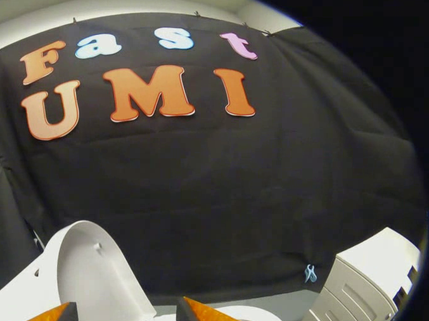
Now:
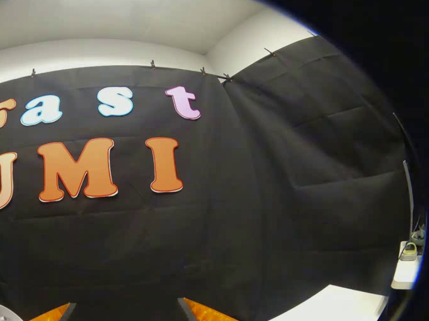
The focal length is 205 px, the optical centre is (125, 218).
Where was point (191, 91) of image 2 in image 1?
[242, 38]
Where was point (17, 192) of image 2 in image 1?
[83, 116]
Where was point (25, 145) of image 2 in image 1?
[86, 74]
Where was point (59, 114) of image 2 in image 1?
[118, 47]
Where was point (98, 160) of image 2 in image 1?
[171, 83]
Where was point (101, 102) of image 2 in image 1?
[160, 38]
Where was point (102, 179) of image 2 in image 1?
[178, 100]
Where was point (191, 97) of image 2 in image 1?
[244, 42]
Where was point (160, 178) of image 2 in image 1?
[233, 103]
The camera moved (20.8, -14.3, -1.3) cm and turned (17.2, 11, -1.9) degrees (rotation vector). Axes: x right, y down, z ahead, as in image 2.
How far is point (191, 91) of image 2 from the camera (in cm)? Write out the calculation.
In image 1: (242, 38)
Lens distortion: too large to triangulate
Depth: about 101.7 cm
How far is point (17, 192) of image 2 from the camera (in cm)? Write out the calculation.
In image 1: (83, 116)
Lens distortion: too large to triangulate
Depth: about 94.7 cm
